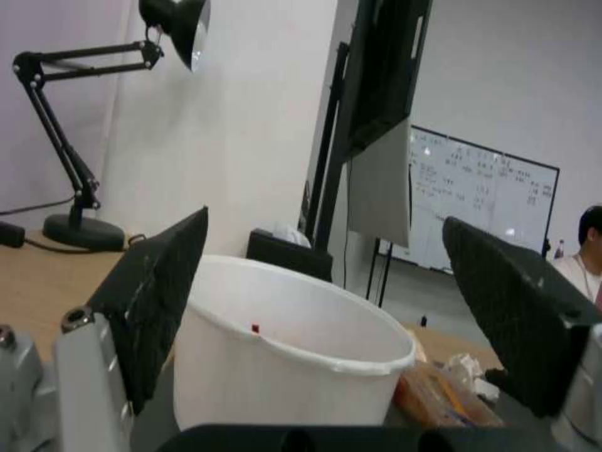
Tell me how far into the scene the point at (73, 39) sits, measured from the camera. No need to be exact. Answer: 77 centimeters
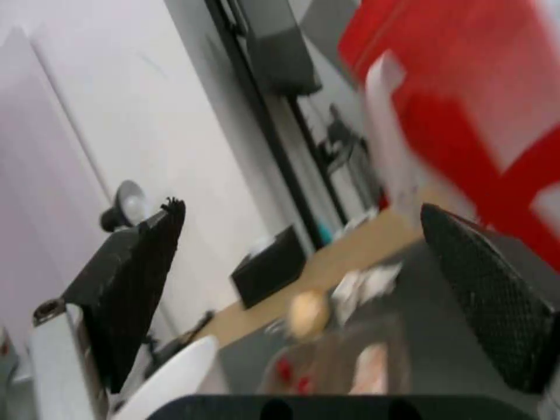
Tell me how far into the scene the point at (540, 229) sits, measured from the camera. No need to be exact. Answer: 20 centimeters
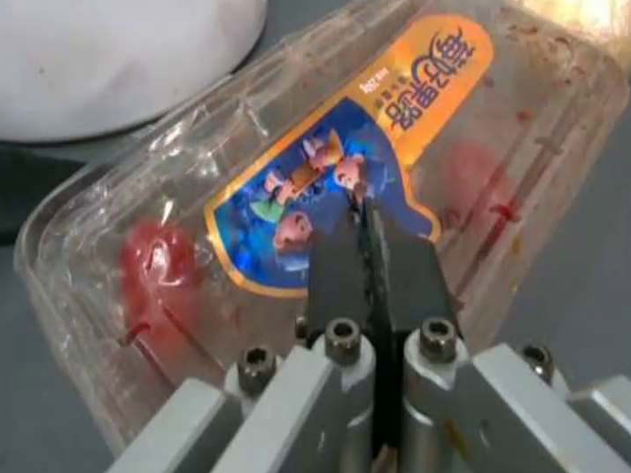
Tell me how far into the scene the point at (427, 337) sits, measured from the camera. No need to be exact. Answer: 8 centimeters
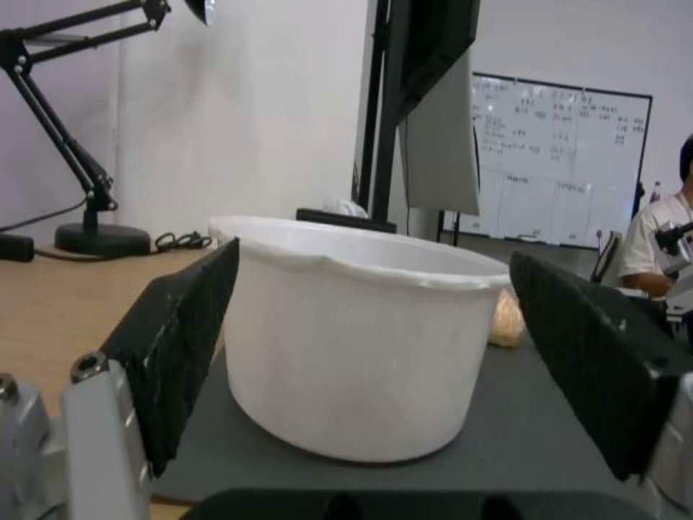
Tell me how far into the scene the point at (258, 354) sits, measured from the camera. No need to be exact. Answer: 22 centimeters
